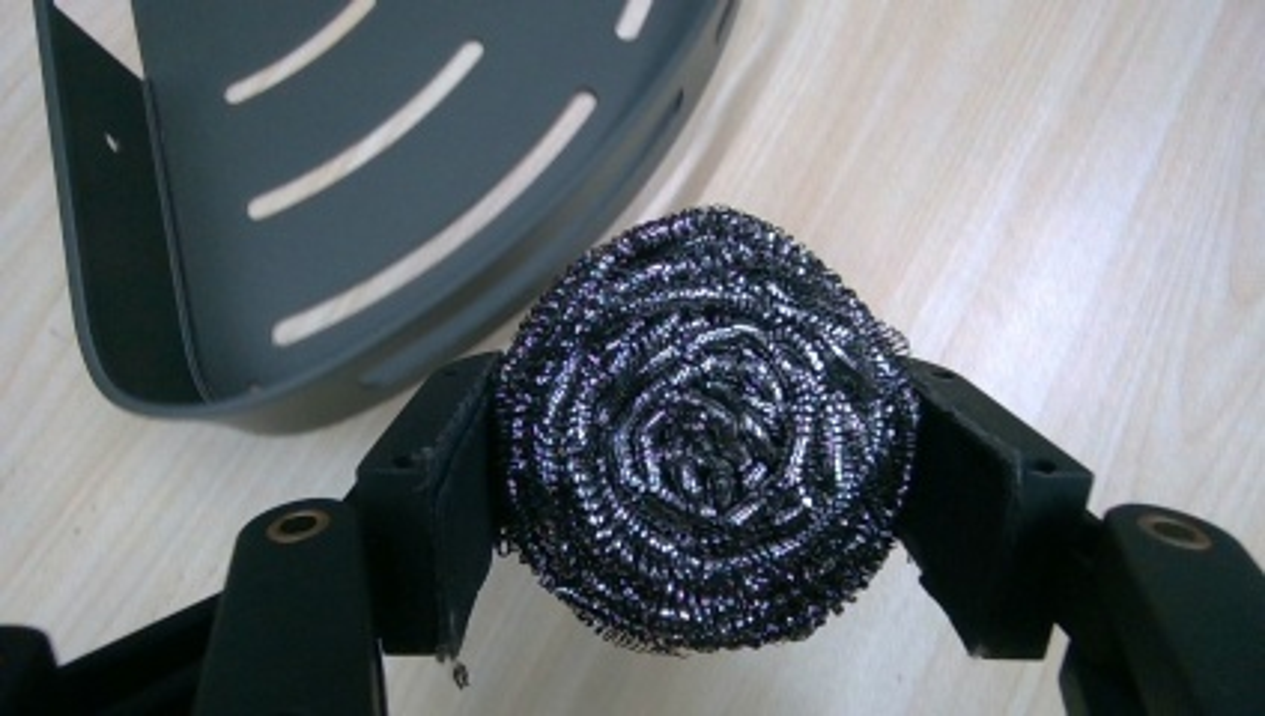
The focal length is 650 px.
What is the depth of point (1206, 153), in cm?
19.5
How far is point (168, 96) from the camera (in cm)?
20.2
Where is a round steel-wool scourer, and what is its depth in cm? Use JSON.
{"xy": [708, 401], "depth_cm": 8.1}
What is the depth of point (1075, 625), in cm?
6.9
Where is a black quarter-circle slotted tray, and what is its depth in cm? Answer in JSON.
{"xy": [195, 275], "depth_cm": 18.9}
